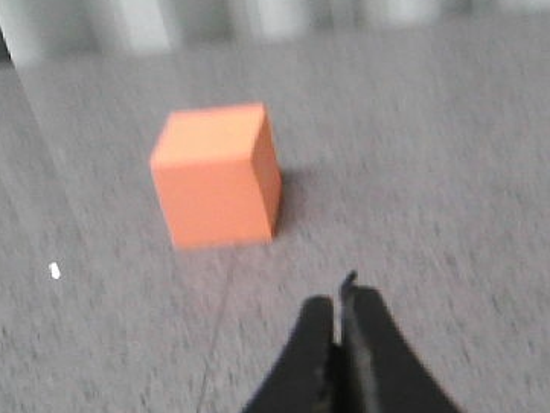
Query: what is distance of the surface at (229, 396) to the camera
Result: Roughly 36.3 centimetres.
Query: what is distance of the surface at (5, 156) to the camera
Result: Roughly 59.9 centimetres.
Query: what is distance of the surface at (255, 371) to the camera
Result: Roughly 37.2 centimetres.
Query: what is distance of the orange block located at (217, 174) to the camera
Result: Roughly 42.7 centimetres.
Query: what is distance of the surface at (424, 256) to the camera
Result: Roughly 41.7 centimetres.
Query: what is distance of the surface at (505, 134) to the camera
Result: Roughly 50.4 centimetres.
